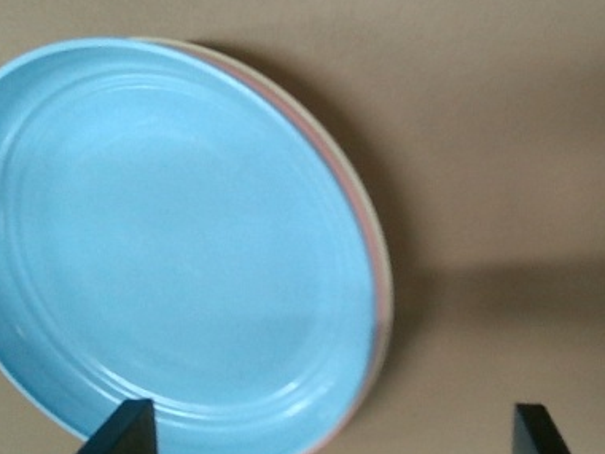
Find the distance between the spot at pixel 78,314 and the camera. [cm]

32.2 cm

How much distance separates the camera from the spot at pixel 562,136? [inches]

8.7 in

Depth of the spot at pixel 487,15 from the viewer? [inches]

8.5 in

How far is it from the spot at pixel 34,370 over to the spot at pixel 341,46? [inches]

8.7 in

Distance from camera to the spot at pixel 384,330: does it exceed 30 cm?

no

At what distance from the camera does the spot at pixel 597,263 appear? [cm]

23.1 cm

